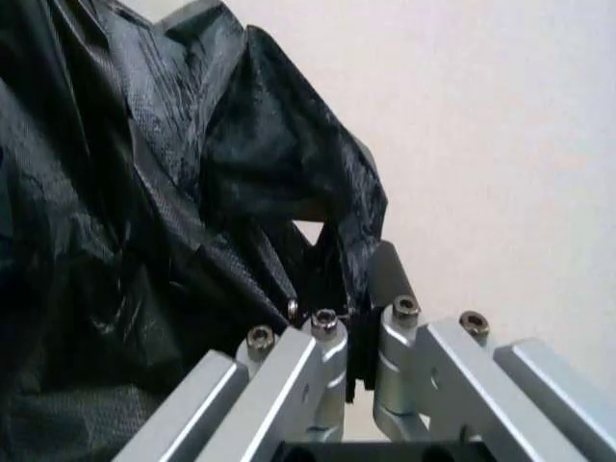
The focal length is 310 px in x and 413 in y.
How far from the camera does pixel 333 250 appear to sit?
0.378ft

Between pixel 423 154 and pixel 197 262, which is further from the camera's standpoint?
pixel 423 154

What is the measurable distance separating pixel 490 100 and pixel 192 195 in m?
0.256

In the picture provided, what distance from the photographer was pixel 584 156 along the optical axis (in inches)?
11.21

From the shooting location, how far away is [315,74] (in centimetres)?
24.4

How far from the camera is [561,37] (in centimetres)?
25.9

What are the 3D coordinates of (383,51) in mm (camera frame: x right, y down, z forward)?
(62, -108, 246)

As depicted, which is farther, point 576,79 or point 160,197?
point 576,79

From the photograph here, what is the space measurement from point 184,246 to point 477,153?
0.837 ft

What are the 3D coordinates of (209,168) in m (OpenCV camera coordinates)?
(-0.038, -0.019, 0.123)

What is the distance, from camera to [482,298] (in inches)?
11.93

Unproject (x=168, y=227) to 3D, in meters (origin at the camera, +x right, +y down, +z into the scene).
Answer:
(-0.054, -0.002, 0.123)

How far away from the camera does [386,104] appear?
10.03 inches

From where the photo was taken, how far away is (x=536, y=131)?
27.4 centimetres

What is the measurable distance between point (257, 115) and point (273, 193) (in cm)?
2.4

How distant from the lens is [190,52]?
12.5cm

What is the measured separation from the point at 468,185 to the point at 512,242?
6.6 cm

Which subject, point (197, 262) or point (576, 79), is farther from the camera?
point (576, 79)

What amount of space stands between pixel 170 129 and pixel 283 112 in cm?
4.5

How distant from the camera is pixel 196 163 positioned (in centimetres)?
12.4

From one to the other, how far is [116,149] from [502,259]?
0.319 meters
